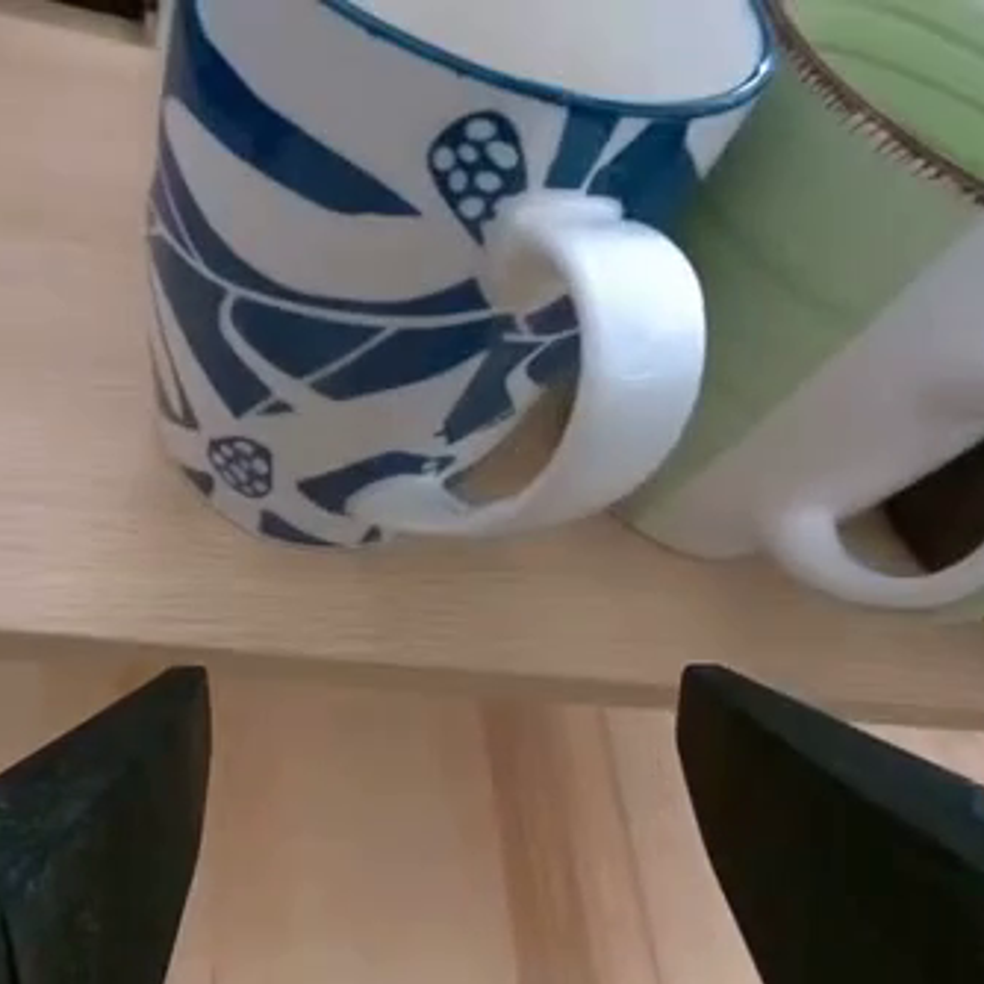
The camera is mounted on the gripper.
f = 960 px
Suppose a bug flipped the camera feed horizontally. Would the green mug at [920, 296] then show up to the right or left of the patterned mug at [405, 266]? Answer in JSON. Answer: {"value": "left"}
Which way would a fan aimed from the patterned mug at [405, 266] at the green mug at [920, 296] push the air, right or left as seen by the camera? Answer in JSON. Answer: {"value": "right"}
